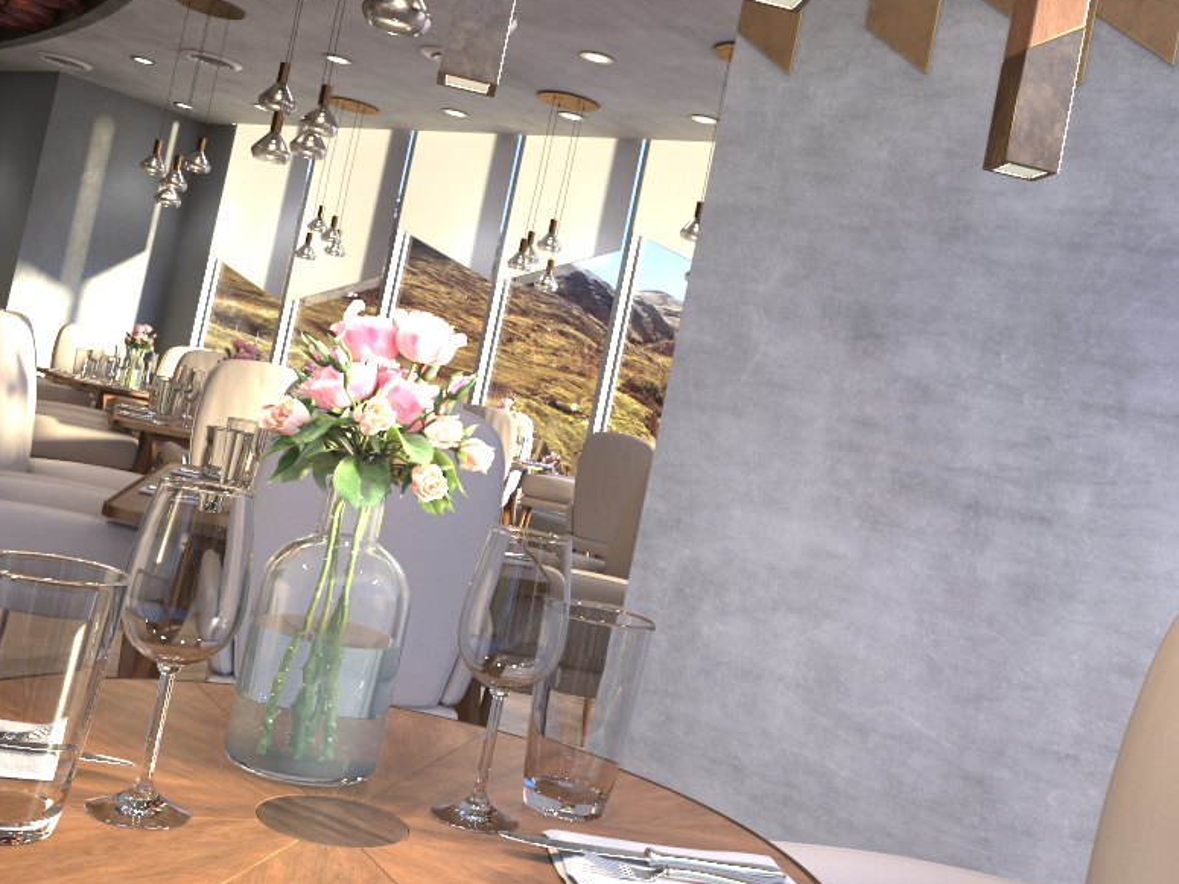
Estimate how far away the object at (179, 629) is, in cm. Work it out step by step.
Edge pixels: (206, 478), (143, 828)
Actual size ≈ 26.3 cm
Apparent size = √((206 - 143)² + (828 - 478)²) = 356 px
Focal length ≈ 1350 px
Distance = focal length × actual size / apparent size = 1350 × 26.3 / 356 = 99.7 cm
